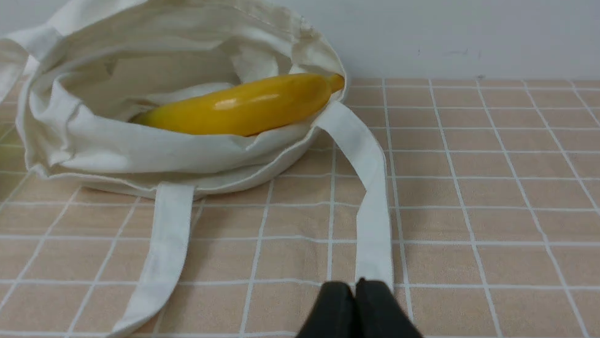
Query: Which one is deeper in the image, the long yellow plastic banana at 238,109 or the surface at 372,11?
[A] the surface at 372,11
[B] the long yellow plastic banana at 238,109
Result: A
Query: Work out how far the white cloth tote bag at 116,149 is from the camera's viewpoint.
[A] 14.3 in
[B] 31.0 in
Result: A
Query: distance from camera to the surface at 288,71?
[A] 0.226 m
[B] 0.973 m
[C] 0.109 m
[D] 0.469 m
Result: D
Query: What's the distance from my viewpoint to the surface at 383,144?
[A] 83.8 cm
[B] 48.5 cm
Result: B
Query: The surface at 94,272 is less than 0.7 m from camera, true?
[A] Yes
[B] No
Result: A
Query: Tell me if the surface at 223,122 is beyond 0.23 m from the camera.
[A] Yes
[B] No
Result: A
